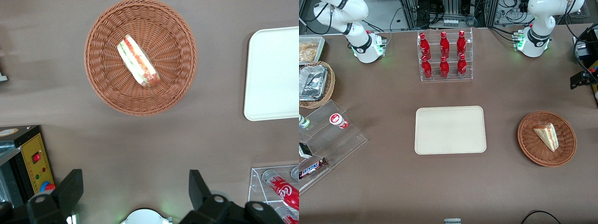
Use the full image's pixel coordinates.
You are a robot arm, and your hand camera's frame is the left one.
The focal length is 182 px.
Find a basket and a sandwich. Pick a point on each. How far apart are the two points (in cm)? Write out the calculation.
Basket: at (108, 88), depth ≈ 51.5 cm
Sandwich: at (138, 61), depth ≈ 41.7 cm
Gap across the image ≈ 10.3 cm
Depth gap = 51.5 - 41.7 = 9.8 cm
Distance = sqrt(gap across the image^2 + depth gap^2) = sqrt(10.3^2 + 9.8^2) = 14.2 cm
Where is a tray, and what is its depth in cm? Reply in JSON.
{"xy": [275, 74], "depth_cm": 53.1}
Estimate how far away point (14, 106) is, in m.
0.557
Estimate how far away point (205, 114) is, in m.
0.569
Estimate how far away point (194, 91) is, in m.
0.546
